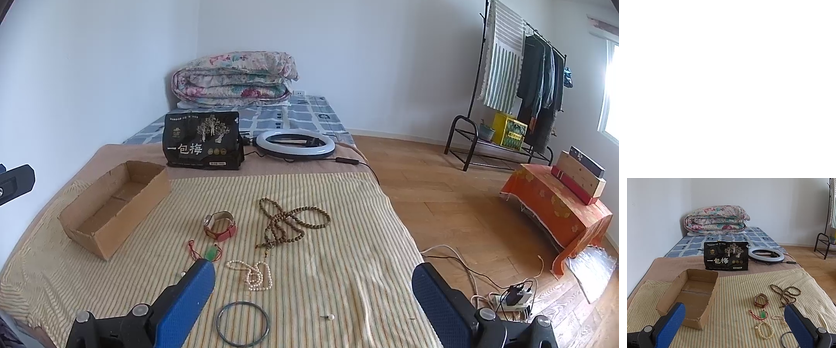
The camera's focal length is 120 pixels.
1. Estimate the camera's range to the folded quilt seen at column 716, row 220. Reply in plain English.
About 128.5 cm.
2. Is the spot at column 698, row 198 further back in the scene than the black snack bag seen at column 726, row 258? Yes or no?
Yes
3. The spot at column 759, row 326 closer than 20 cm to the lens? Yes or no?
No
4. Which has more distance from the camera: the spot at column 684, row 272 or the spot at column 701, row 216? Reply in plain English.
Looks like the spot at column 701, row 216.
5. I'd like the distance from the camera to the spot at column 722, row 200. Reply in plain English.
Depth: 160.8 cm.
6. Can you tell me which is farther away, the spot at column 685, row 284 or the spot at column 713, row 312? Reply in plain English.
The spot at column 685, row 284 is further away.
